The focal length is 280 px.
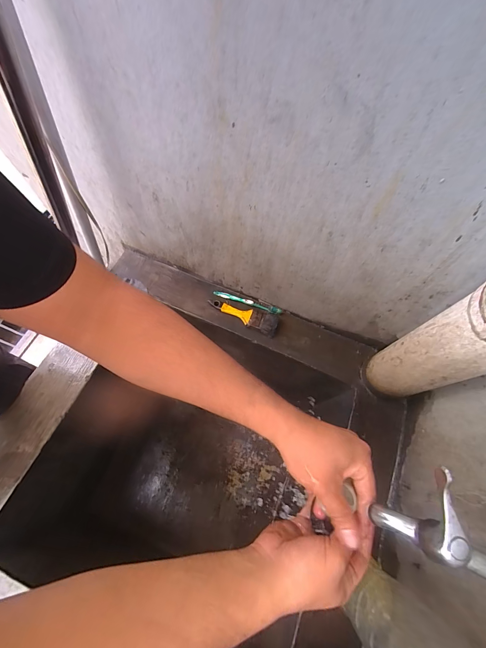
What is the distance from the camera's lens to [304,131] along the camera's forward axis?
0.332 meters

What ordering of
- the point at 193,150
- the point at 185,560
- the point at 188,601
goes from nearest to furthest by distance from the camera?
the point at 188,601, the point at 185,560, the point at 193,150

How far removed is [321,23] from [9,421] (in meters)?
0.827

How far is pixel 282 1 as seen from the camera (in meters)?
0.233

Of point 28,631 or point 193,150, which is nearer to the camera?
point 28,631

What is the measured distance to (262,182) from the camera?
417 millimetres

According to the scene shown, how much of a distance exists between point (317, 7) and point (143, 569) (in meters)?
0.507

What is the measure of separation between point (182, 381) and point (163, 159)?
14.50 inches

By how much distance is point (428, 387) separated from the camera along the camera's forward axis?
1.649 feet

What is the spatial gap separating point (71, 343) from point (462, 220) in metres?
0.470

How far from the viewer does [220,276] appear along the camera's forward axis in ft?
2.333

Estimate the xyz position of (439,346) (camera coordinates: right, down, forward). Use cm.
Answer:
(29.2, 3.3, 42.1)

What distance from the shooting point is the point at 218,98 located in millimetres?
338

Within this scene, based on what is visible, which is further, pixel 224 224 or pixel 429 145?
pixel 224 224

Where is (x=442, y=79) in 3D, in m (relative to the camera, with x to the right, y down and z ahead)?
(0.178, -0.218, 0.249)

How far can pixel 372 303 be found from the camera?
55.6 cm

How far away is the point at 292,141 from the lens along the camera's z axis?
13.62 inches

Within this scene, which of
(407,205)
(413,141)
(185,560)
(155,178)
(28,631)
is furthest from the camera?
(155,178)

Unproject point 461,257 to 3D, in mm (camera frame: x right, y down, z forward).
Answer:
(298, -91, 385)

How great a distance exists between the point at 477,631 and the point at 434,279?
0.435m

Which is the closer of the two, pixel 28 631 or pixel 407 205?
pixel 28 631

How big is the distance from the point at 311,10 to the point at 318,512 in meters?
0.479

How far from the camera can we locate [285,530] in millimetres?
314
